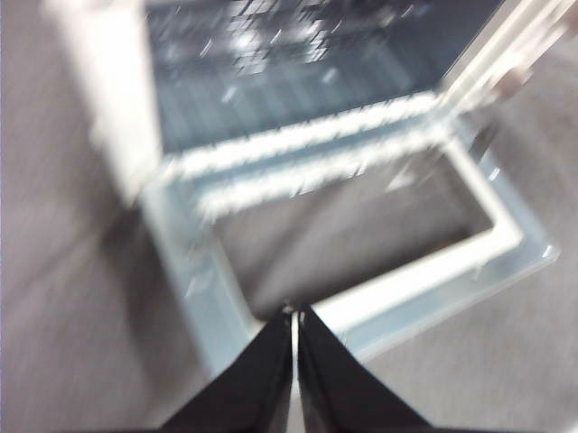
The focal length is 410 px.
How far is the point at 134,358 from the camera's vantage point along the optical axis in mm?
273

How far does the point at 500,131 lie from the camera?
45.3 cm

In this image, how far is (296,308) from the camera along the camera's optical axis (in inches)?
4.42

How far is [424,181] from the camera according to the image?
39.7cm

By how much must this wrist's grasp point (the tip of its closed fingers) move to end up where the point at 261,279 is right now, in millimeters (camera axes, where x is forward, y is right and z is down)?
(184, -26, 21)

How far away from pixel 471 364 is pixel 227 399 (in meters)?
0.310

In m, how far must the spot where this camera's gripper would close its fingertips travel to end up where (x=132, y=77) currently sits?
0.139

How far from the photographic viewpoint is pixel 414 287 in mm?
298

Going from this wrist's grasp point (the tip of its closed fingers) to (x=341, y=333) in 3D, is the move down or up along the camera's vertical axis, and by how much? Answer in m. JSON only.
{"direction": "down", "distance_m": 0.050}

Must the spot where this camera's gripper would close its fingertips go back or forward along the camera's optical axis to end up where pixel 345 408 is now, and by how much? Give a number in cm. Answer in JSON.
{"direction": "back", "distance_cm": 6.3}

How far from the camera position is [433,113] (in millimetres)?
394

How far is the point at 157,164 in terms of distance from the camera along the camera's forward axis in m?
0.264

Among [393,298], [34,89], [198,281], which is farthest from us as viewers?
[34,89]

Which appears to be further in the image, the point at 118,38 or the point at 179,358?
the point at 179,358

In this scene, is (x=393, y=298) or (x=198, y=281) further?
(x=393, y=298)

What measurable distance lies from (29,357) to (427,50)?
1.278 feet

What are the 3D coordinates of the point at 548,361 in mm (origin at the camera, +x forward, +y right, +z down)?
(347, 213, 122)

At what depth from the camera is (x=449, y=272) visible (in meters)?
0.309

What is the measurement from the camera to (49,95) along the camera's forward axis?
1.113 feet

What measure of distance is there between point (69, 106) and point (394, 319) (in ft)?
1.006

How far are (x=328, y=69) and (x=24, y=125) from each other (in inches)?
10.27

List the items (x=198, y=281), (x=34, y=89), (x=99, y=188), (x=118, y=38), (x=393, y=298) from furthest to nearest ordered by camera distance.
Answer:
(x=34, y=89) > (x=99, y=188) > (x=393, y=298) > (x=198, y=281) > (x=118, y=38)

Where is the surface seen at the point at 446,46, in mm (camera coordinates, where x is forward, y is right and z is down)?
(350, 128, -145)

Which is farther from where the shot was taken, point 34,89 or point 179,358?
point 34,89

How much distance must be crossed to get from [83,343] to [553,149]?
1.623ft

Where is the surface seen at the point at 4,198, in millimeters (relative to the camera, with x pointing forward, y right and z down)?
(296, -210, -13)

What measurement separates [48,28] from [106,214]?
0.634 ft
